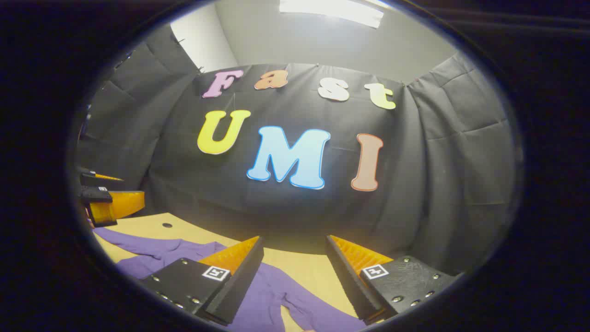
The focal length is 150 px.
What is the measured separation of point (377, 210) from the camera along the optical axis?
601 millimetres

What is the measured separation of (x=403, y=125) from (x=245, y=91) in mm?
988

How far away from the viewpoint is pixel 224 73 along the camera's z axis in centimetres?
81.6

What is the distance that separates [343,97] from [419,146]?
0.556 metres

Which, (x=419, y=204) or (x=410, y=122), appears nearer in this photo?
(x=419, y=204)

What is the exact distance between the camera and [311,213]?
0.605 m

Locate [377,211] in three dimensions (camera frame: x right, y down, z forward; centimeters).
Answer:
(38.6, 22.2, 60.1)

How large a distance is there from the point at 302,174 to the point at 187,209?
65.2 centimetres

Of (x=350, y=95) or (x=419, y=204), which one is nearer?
(x=419, y=204)

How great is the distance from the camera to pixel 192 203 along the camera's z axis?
2.059 ft

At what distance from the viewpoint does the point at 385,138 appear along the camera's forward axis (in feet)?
2.161

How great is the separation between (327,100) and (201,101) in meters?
0.808

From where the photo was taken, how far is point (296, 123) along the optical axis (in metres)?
0.689

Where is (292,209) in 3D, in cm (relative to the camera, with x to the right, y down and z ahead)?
(-1.6, 18.9, 60.9)

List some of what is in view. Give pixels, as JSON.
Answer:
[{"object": "outstretched sleeve", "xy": [295, 299]}]

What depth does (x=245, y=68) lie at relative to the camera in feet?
2.710

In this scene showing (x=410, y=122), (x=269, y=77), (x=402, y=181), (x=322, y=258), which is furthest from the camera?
(x=269, y=77)

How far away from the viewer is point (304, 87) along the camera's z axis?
756mm
